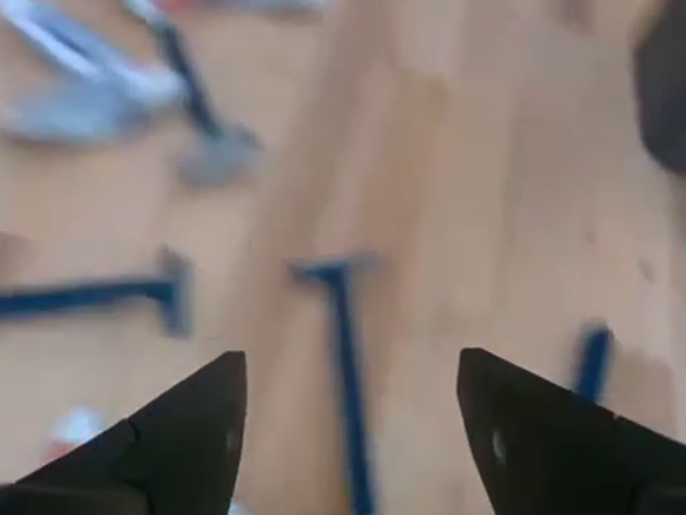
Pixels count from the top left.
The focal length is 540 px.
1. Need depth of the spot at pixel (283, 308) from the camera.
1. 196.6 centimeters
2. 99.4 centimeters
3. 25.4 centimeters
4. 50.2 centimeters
3.
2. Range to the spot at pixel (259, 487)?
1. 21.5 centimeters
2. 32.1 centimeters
1.
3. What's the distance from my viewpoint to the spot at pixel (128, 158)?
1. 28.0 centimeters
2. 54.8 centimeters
1.
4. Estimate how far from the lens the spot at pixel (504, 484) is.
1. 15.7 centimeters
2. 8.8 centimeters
2.
